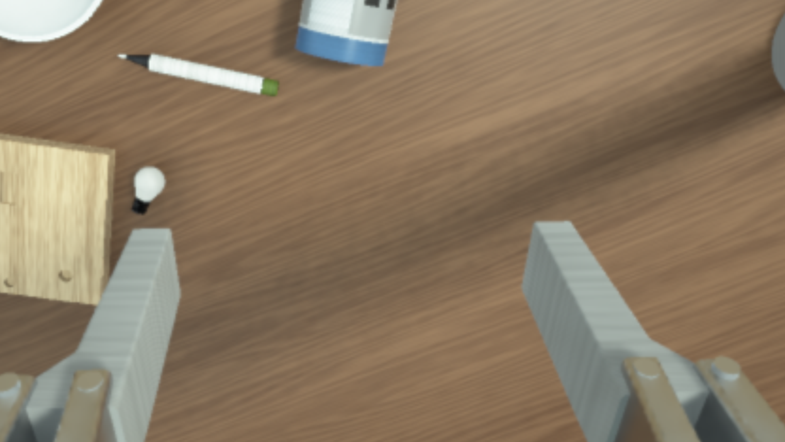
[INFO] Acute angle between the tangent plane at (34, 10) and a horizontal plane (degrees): 47
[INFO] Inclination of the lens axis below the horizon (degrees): 70
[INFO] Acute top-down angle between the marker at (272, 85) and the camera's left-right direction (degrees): 14
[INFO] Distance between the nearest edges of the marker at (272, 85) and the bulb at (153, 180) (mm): 70
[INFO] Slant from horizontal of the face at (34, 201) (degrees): 0
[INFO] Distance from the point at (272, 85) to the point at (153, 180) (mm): 111
